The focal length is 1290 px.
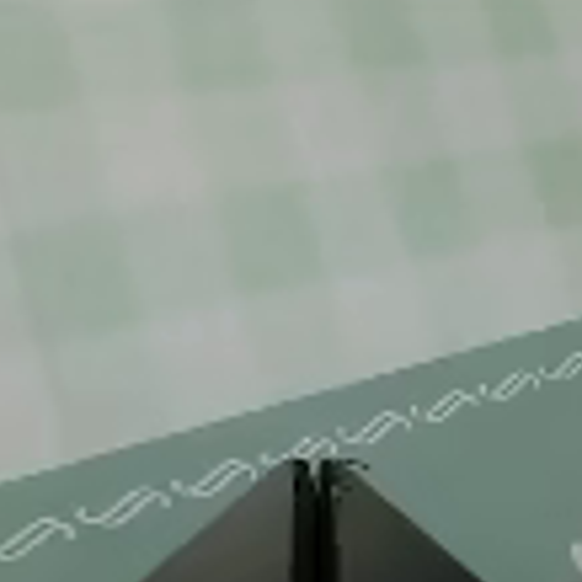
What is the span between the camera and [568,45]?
0.579 metres

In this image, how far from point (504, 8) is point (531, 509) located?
0.721 feet

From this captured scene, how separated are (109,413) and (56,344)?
2.8cm

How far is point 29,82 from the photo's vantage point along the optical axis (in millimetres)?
435

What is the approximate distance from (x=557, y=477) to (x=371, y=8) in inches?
8.06

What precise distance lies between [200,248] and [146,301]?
0.097 ft

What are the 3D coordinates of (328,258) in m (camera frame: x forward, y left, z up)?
(0.479, -0.014, 0.012)

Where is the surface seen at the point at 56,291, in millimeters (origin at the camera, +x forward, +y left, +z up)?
(420, 76, 0)

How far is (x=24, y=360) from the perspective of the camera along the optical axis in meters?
0.408

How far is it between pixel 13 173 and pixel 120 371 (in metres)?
0.073

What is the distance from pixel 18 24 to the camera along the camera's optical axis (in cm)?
43.8

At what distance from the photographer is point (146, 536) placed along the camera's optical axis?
414mm

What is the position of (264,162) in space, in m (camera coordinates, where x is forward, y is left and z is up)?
(0.476, 0.010, 0.047)

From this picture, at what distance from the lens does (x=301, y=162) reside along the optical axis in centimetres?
48.4

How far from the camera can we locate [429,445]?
0.481 meters

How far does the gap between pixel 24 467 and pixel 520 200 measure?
0.805 ft

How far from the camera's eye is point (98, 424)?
41.6cm

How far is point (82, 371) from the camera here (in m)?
0.417
